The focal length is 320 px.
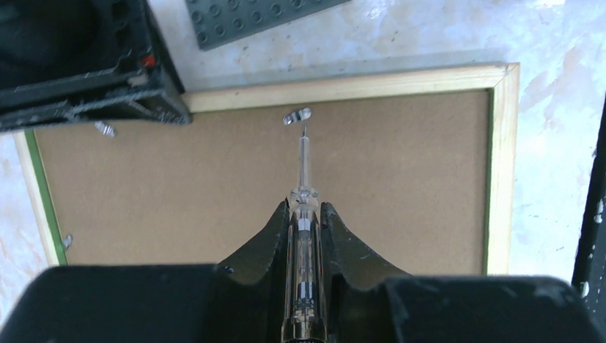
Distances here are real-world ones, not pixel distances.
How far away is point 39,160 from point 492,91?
411mm

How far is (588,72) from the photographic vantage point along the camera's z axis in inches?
8.26

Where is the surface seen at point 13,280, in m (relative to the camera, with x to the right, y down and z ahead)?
(-0.347, 0.131, 0.382)

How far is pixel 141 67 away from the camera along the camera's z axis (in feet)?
0.585

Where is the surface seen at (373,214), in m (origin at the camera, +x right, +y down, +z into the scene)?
(0.056, 0.034, 0.253)

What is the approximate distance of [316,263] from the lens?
10.7 centimetres

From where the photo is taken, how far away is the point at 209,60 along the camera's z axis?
267 millimetres

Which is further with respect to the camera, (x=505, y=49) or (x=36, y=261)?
(x=36, y=261)

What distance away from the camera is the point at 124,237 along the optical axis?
12.40 inches

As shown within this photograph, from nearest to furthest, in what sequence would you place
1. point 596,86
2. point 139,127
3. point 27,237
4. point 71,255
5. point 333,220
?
point 333,220 → point 596,86 → point 139,127 → point 71,255 → point 27,237

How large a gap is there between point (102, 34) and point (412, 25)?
20.0cm

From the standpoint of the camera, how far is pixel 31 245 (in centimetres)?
36.2

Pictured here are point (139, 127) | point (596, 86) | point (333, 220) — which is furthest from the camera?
point (139, 127)

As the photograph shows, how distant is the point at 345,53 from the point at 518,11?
0.120 meters

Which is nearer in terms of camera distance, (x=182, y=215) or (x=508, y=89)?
(x=508, y=89)

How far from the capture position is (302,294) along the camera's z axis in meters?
0.097

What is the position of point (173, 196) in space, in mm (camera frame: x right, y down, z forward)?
(-119, 22, 290)

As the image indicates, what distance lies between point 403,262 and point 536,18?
0.199m

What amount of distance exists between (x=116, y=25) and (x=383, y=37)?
0.574ft

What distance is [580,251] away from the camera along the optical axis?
9.26 inches

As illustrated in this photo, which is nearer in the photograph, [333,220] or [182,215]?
[333,220]

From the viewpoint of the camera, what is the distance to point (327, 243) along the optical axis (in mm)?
96

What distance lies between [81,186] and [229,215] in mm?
159
